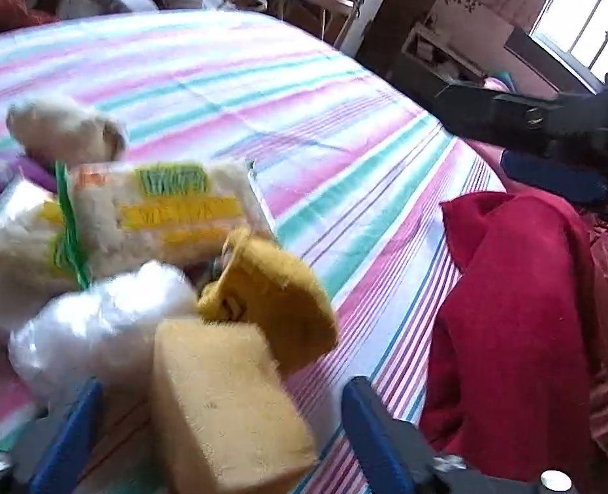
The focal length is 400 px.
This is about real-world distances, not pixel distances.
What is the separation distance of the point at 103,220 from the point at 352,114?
1.274ft

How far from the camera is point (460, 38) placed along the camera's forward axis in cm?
236.7

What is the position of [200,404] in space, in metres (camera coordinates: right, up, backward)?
(-0.028, -0.044, -0.104)

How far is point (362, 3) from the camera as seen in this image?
5.976 ft

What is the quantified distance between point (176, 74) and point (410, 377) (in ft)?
1.139

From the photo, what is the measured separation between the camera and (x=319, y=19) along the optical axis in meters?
1.842

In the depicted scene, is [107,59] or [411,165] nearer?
[107,59]

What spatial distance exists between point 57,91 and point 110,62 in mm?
85

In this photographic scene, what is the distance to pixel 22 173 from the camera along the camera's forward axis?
0.572ft

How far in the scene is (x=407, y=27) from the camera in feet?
8.000

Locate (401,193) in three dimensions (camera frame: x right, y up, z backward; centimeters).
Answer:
(9.8, 5.3, -38.8)

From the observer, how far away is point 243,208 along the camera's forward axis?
0.636 feet

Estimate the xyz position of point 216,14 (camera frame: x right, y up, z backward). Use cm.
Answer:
(-12.4, 38.3, -56.7)

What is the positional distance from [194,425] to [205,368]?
0.062 feet

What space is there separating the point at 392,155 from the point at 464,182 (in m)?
0.124

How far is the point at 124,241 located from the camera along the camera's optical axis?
0.147m

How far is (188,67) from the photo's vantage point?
0.389 m

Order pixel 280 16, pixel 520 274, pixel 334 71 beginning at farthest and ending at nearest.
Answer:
pixel 280 16
pixel 334 71
pixel 520 274

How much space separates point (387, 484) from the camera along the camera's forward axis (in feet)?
0.245

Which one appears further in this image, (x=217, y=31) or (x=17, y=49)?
(x=217, y=31)

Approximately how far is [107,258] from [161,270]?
0.074 feet

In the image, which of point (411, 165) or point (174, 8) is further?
point (174, 8)

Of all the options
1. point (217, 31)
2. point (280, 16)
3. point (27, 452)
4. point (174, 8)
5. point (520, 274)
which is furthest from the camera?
point (280, 16)
